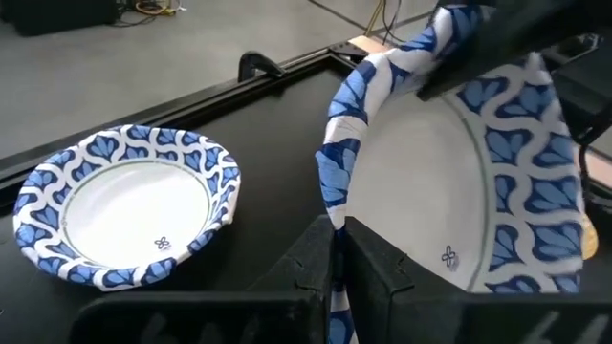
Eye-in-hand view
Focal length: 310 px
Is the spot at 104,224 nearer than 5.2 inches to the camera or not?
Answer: no
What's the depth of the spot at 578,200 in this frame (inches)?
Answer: 6.3 inches
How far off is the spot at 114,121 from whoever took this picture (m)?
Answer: 1.592 metres
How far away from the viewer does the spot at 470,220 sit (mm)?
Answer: 179 millimetres
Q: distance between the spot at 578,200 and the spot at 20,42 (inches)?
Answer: 108.8 inches
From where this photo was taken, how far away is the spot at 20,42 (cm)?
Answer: 192.7 centimetres
